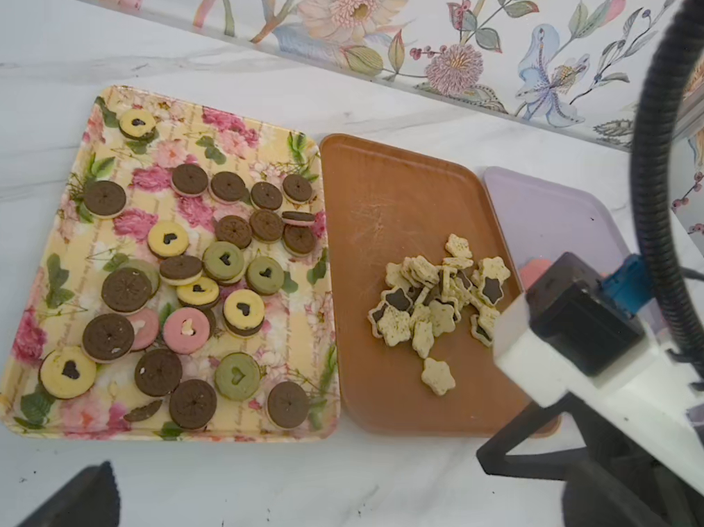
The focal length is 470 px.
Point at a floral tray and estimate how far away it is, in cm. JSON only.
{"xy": [86, 414], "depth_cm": 28.9}
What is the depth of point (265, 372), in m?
0.349
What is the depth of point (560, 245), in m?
0.591
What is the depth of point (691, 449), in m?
0.167
